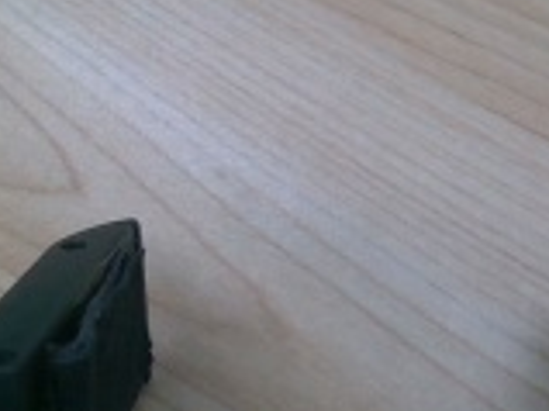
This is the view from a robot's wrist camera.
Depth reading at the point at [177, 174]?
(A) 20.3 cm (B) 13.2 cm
B
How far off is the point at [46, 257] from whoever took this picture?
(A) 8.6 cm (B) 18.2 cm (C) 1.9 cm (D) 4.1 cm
A
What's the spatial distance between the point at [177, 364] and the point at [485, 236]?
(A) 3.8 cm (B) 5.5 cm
B
